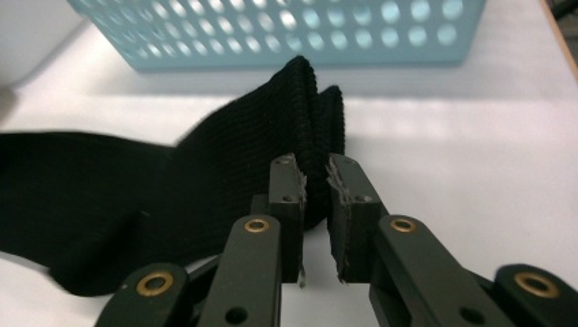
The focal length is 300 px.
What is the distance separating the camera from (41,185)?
0.20 metres

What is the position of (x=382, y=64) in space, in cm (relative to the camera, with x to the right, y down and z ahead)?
(6.1, -6.4, 19.2)

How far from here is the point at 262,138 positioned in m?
0.15

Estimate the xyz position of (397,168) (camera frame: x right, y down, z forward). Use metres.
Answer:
(0.054, 0.002, 0.146)

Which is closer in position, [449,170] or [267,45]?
[449,170]

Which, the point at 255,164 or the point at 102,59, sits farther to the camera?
the point at 102,59

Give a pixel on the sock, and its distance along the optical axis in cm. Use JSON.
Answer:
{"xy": [102, 184], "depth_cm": 18.4}

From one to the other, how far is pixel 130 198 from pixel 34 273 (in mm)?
64

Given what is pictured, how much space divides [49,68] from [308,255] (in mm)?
362

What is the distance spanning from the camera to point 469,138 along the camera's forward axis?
0.15 m

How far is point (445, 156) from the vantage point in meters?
0.14

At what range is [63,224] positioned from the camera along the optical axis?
0.569ft

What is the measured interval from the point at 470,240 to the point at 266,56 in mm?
166

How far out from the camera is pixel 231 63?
0.23 m

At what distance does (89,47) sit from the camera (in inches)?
13.04

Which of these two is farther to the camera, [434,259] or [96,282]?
[96,282]

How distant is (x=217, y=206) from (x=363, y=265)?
0.08 m

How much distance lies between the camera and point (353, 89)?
186 millimetres
